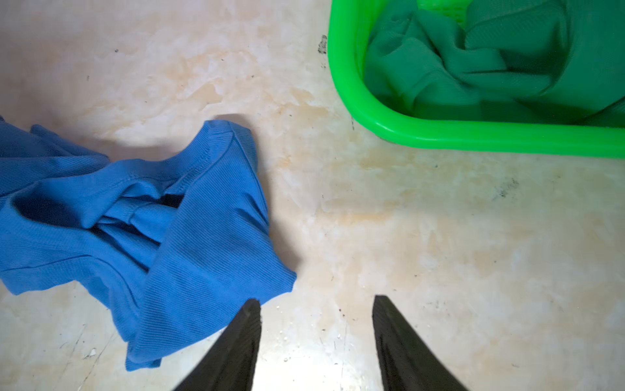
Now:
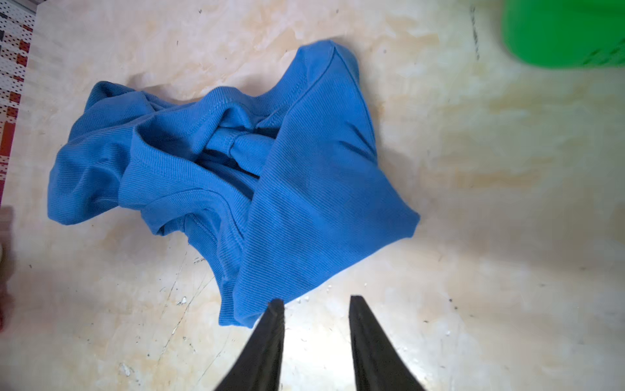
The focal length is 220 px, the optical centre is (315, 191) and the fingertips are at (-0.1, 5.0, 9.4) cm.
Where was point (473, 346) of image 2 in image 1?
[355, 343]
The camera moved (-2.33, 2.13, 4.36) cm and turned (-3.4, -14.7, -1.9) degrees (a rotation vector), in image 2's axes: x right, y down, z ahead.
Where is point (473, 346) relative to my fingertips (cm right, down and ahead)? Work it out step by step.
In image 1: (355, 343)
Lens distortion: small
Corrected for the turn = (355, 343) rotated by (3.4, 14.7, 1.9) degrees = (409, 338)
Parallax in x = 409 − 473 = -64 px
Pixels from centre = 409 − 315 = 94 px
Depth = (focal length × move right − pixels from centre × move ahead) ÷ parallax = (220 × (-2.33) − 94 × 4.36) ÷ (-64) = (-512.6 − 409.84) ÷ (-64) = -922.44 ÷ (-64) = 14.4 cm
Right of the camera ≈ 10.4 cm
Down from the camera ≈ 9.6 cm
From the fingertips = (right, down, depth) − fingertips = (10.4, 9.6, 14.4) − (-0.1, 5.0, 9.4) = (10.5, 4.6, 5.0) cm
Between the fingers? no
